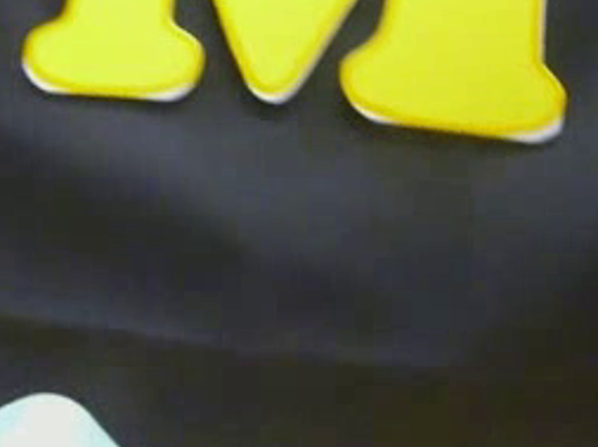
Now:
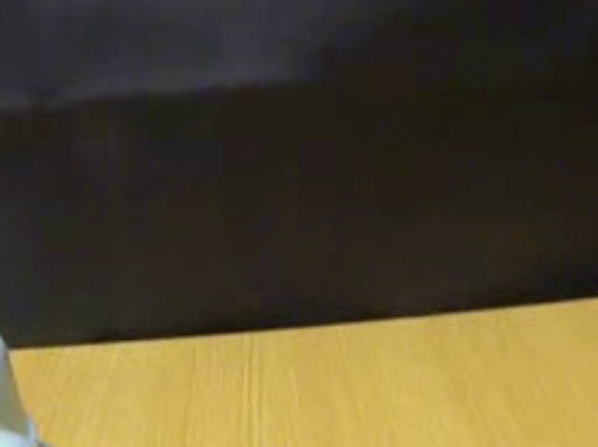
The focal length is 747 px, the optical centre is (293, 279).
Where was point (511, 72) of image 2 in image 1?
out of view
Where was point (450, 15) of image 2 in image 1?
[583, 317]
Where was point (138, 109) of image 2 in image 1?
[313, 357]
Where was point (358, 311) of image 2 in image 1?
out of view
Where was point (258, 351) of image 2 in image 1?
out of view
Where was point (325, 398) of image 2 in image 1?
out of view
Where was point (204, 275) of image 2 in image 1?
out of view
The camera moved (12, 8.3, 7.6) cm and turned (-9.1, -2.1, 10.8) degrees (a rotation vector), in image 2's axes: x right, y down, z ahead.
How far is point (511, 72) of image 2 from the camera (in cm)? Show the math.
In image 1: out of view, so can't triangulate
Depth by eye ≈ 40.6 cm
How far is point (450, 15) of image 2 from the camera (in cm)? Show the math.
In image 1: (583, 317)
Lens distortion: too large to triangulate
Depth by eye ≈ 38.7 cm
